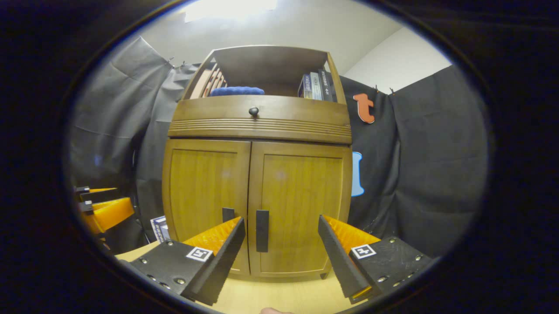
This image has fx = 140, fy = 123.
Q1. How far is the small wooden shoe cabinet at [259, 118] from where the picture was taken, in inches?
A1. 13.8 in.

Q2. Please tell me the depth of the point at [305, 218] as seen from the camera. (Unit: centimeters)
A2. 32.2 cm.

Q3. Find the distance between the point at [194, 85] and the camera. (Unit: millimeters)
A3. 400 mm.

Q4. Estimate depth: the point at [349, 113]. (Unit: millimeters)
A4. 771 mm.

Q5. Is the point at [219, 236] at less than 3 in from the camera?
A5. No.

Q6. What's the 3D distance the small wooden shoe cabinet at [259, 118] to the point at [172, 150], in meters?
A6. 0.276 m.

